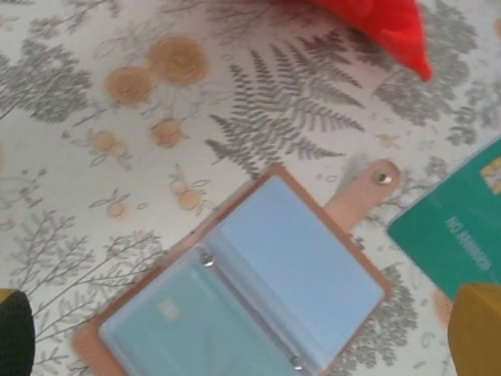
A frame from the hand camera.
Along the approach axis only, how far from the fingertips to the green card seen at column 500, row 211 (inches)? 1.2 inches.
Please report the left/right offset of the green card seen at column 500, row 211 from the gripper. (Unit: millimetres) 61 millimetres to the right.
